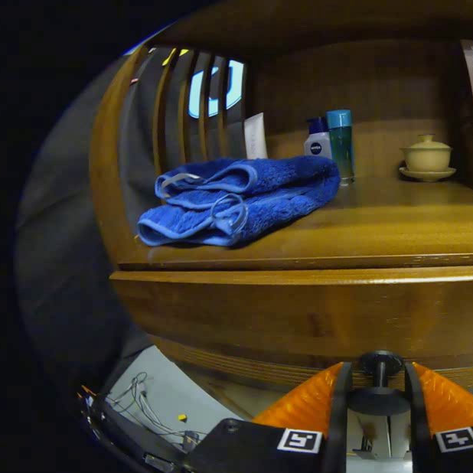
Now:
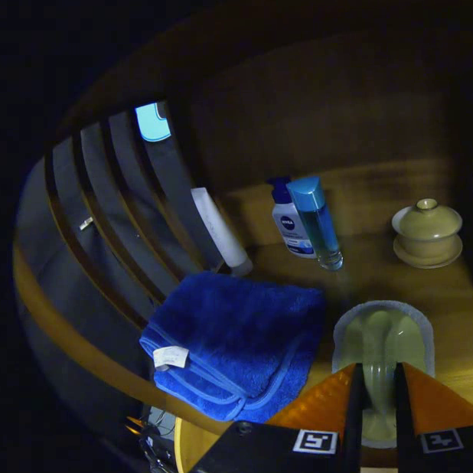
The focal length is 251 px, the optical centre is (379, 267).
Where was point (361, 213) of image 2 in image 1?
[378, 154]
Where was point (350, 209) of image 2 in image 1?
[369, 151]
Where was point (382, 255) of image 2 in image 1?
[389, 181]
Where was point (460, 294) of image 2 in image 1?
[459, 194]
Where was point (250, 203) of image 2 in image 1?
[286, 144]
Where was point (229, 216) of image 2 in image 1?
hidden
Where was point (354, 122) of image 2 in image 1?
[378, 92]
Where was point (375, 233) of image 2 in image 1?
[383, 176]
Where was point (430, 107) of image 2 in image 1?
[430, 86]
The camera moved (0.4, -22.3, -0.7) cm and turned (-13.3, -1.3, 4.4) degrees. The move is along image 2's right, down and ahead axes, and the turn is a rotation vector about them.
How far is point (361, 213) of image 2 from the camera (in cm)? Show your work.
Match in image 1: (378, 154)
Lens distortion: too large to triangulate
Estimated depth ≈ 35.8 cm
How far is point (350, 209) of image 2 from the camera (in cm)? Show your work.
Match in image 1: (369, 151)
Lens distortion: too large to triangulate
Estimated depth ≈ 35.3 cm
